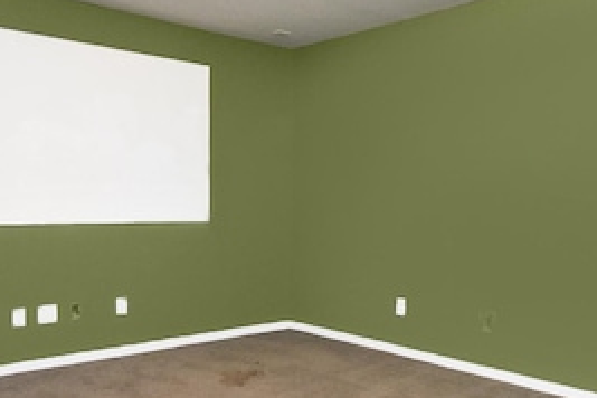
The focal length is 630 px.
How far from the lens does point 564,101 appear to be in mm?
3811

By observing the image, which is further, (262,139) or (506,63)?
(262,139)

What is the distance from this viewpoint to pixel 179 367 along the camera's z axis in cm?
432

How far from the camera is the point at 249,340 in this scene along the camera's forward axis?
16.8ft

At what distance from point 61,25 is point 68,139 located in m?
0.77

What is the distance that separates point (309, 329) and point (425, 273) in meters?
1.38

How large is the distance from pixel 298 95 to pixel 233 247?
1486 millimetres

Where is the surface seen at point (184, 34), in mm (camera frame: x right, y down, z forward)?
(-885, -1277, 5048)

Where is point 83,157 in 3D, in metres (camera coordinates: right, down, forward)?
(-1.50, -0.28, 4.52)

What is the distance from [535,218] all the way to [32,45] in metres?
3.45

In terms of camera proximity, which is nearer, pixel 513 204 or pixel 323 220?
pixel 513 204

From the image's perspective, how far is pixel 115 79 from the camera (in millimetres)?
4654

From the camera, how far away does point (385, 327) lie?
4.88m

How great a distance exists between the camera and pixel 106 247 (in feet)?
15.2

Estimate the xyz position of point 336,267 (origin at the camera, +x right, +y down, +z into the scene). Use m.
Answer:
(0.33, 0.58, 5.31)

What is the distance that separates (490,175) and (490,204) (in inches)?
7.6

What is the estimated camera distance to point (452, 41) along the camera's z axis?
446cm

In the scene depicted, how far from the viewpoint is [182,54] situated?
5026 millimetres

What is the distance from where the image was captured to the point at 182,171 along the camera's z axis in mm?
5032

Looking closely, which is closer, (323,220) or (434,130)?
(434,130)

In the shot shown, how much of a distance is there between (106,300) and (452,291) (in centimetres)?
249
